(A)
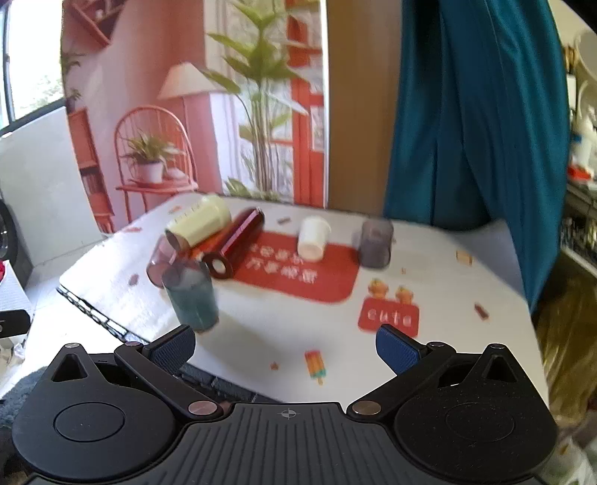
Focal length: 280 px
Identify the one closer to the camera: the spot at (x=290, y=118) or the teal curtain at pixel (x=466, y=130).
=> the teal curtain at pixel (x=466, y=130)
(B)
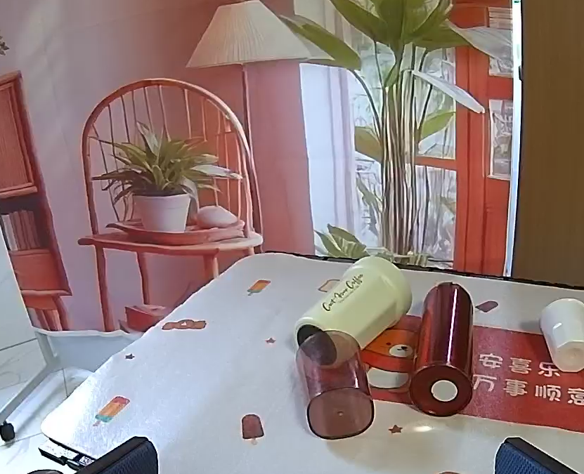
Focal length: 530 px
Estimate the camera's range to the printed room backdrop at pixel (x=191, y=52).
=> 97.7 centimeters
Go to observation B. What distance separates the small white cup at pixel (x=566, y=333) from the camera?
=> 51.5 centimeters
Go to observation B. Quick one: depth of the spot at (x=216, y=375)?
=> 58.1 centimeters
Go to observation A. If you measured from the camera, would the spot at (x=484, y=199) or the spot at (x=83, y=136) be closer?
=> the spot at (x=484, y=199)
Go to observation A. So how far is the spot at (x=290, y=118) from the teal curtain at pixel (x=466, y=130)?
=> 56.0 centimeters
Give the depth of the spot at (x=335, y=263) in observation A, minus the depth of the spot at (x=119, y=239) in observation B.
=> -66.1 centimeters
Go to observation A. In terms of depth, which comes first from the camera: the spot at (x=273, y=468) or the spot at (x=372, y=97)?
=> the spot at (x=273, y=468)
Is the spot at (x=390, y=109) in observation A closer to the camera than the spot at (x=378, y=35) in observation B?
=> yes
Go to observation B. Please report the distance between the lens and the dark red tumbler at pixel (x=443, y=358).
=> 48.0 centimeters
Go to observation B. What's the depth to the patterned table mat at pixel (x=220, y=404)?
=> 53.1 centimeters
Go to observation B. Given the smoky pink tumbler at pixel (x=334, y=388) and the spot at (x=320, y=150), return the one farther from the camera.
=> the spot at (x=320, y=150)
